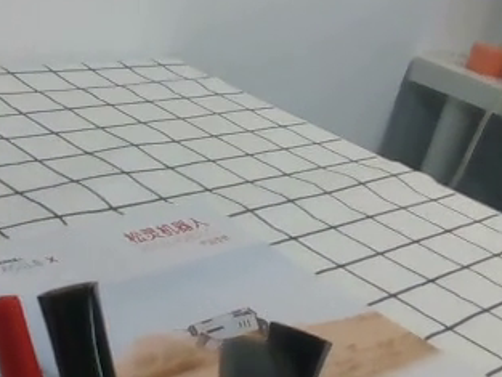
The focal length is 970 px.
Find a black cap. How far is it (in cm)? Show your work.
Location: (72, 315)
Opposite edges: (54, 353), (105, 340)
Span in the image = sqrt((105 - 54)^2 + (353 - 340)^2) = 53 px
Real span ≈ 1.3 cm
Distance = focal length * real span / span in the image = 970 * 1.3 / 53 = 23.8 cm
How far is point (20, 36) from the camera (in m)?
0.858
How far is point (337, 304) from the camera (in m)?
0.537
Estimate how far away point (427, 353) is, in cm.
50.7
